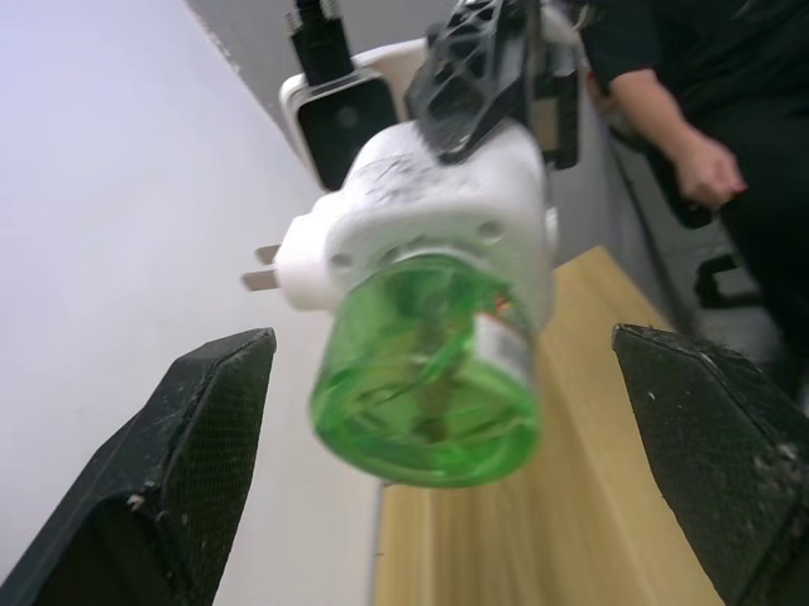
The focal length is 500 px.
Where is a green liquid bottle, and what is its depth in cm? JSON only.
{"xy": [443, 422], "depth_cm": 9.4}
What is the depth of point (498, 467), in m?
0.096
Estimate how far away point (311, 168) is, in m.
0.205
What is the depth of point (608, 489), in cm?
31.9
